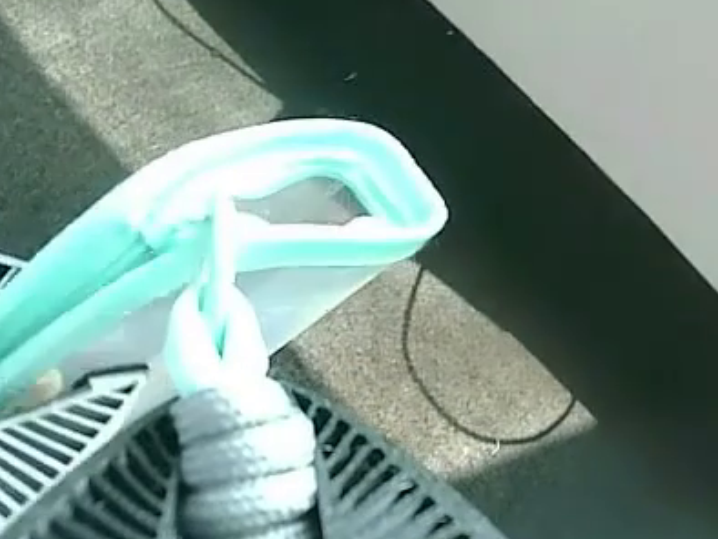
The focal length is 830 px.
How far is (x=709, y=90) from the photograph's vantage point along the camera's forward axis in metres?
0.372

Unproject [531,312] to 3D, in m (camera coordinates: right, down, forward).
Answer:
(0.091, 0.023, 0.450)

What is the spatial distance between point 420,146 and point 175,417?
1.212 ft

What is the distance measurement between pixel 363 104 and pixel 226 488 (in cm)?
38.1

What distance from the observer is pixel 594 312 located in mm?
464

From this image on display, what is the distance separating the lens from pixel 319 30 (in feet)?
1.561

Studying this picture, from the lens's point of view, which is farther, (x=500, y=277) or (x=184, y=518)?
(x=500, y=277)

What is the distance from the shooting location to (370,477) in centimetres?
10.8

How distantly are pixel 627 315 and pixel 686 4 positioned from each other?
181 mm

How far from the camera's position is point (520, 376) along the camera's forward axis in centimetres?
43.2

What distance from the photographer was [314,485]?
107 millimetres

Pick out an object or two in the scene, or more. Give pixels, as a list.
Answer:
- thin black cable [476, 436]

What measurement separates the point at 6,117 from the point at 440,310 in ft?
0.774

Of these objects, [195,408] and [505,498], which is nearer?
[195,408]

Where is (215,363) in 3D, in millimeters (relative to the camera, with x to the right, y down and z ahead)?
(-21, 14, 118)

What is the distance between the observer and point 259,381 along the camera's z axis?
4.62 inches

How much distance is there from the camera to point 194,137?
421 mm
